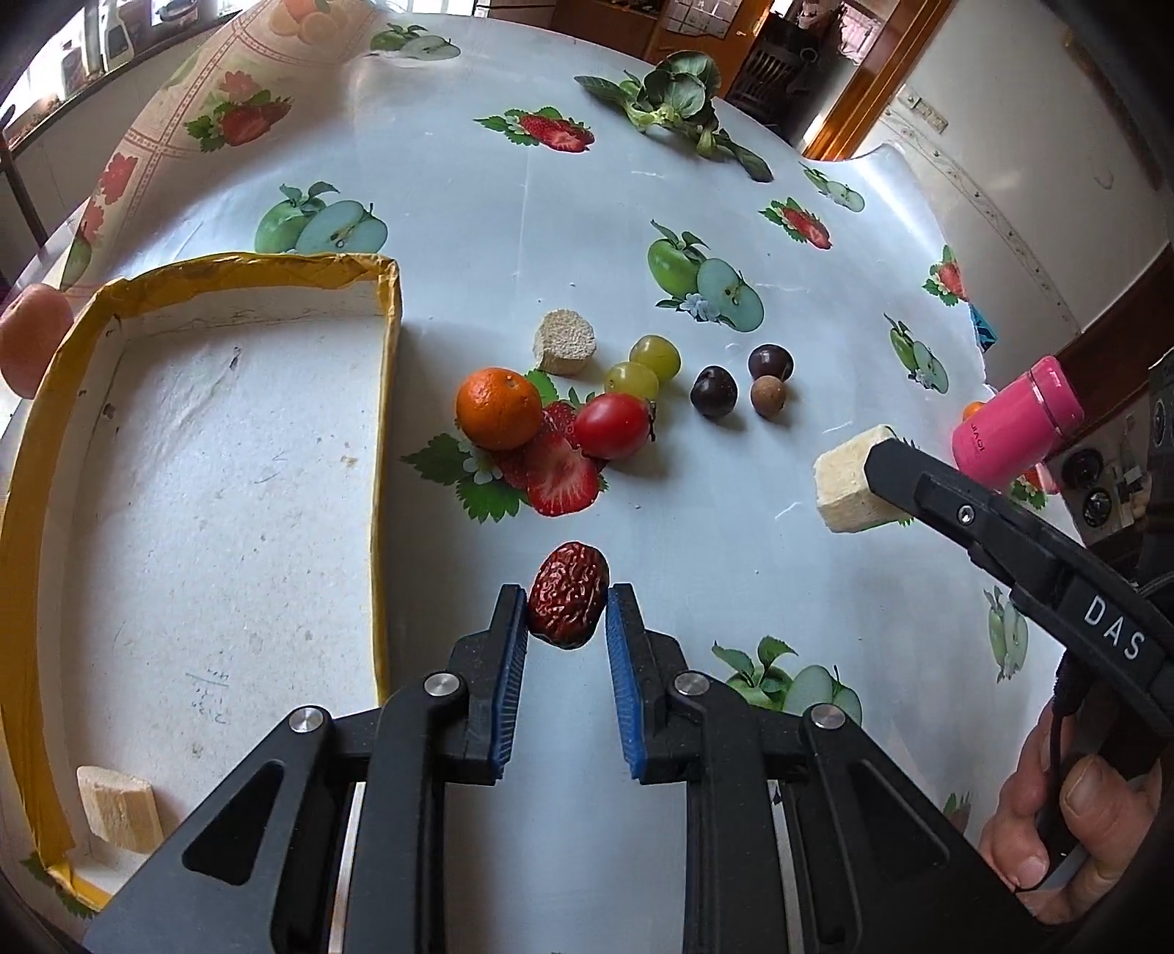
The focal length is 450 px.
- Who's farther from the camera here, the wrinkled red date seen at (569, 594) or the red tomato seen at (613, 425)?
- The red tomato
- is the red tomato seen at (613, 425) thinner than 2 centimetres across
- No
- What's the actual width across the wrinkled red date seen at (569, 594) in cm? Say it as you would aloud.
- Two centimetres
